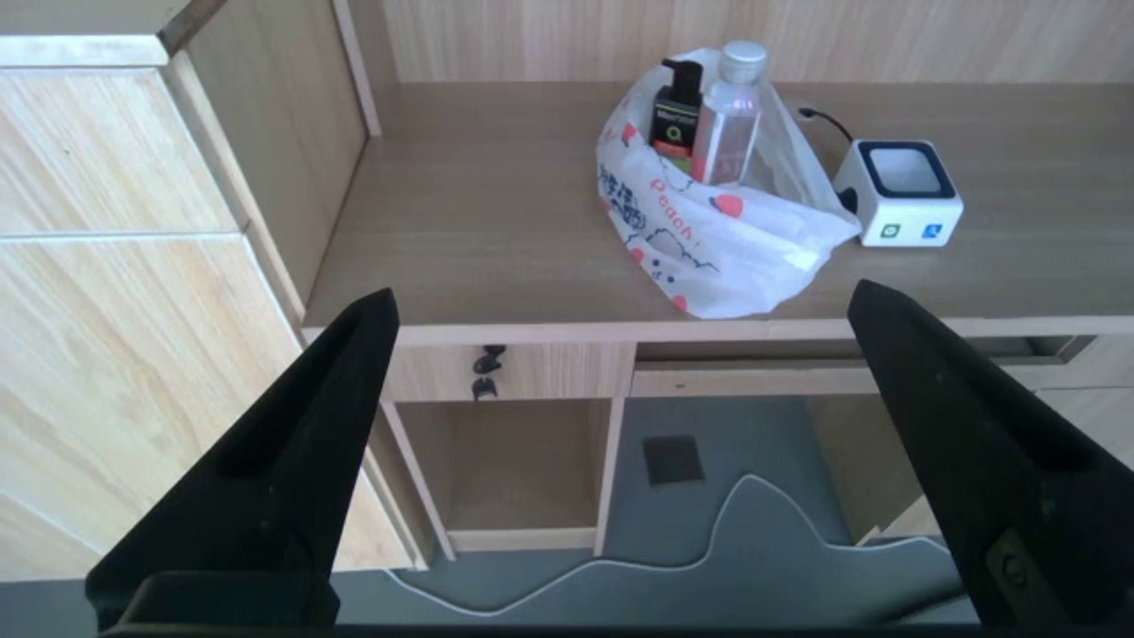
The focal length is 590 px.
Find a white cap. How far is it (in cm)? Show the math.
Pixel: (746, 54)
Opposite edges: (720, 62), (766, 62)
Apparent size = 766 − 720 = 46 px
Actual size ≈ 3.7 cm
Distance = focal length × actual size / apparent size = 590 × 3.7 / 46 = 47.5 cm
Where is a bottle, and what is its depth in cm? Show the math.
Pixel: (730, 103)
Opposite edges: (702, 107), (758, 118)
Apparent size = √((758 − 702)² + (118 − 107)²) = 57 px
Actual size ≈ 4.8 cm
Distance = focal length × actual size / apparent size = 590 × 4.8 / 57 = 49.7 cm
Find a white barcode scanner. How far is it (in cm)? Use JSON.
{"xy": [895, 188], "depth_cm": 57.5}
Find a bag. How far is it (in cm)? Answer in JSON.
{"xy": [730, 247], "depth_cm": 49.1}
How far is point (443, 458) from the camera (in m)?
0.910
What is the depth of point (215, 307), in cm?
48.9
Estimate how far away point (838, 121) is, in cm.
74.5
